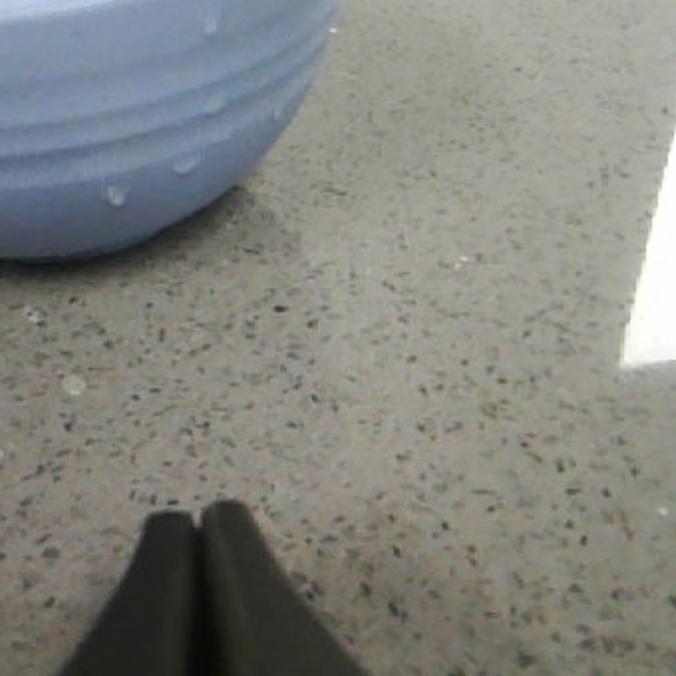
how far left right up down to get on the lighter blue bowl at (24, 58)
Measure in cm.
2.9 cm to the left and 5.4 cm up
